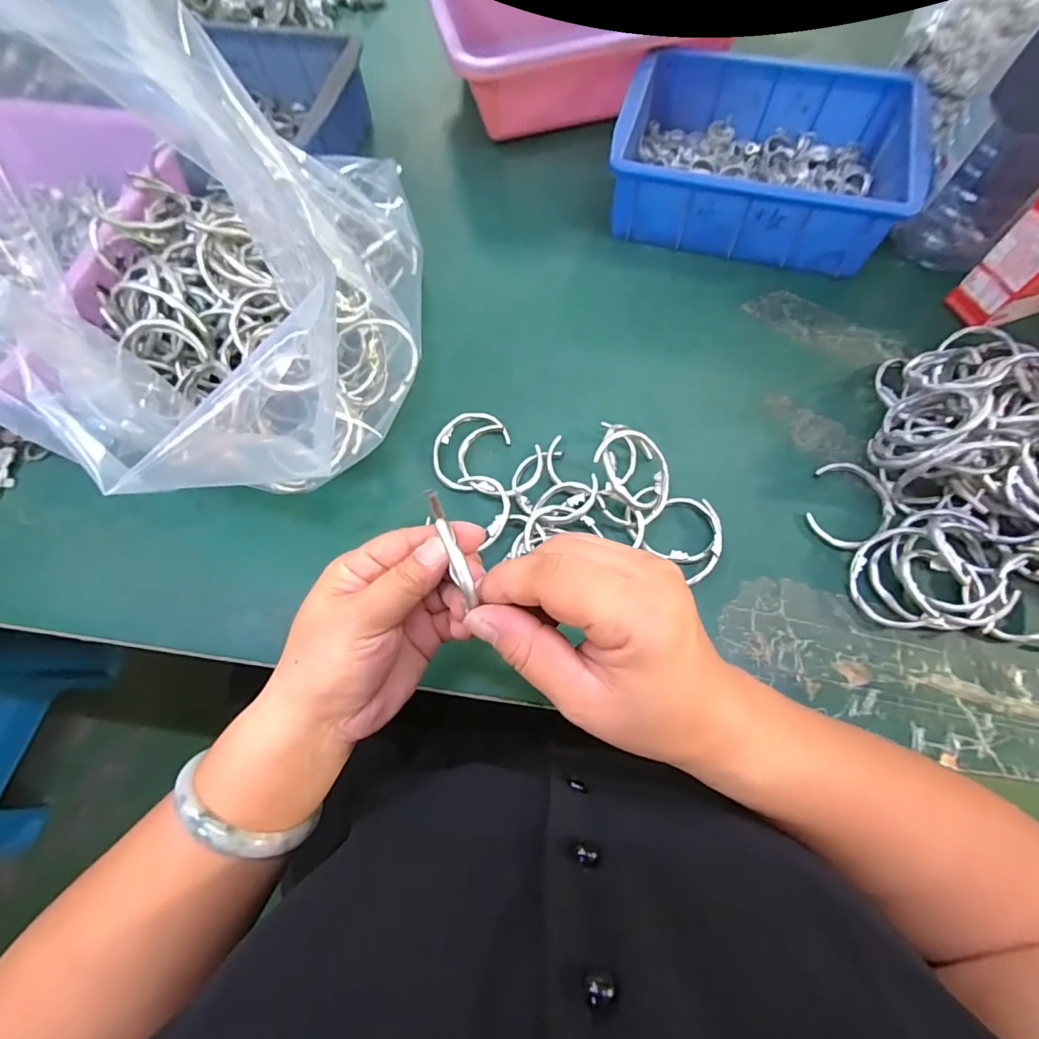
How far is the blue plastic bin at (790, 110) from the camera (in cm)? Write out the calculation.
Endpoints: (610, 144), (932, 180)
Real size ≈ 29.5 cm
Size in the image = √((932 - 610)² + (180 - 144)²) = 324 px
Focal length ≈ 490 px
Distance = focal length · real size / size in the image = 490 · 29.5 / 324 = 44.6 cm
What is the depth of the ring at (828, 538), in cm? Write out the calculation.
Endpoints: (805, 513), (898, 513)
Real size ≈ 6.7 cm
Size in the image = 898 - 805 = 93 px
Distance = focal length · real size / size in the image = 490 · 6.7 / 93 = 35.3 cm
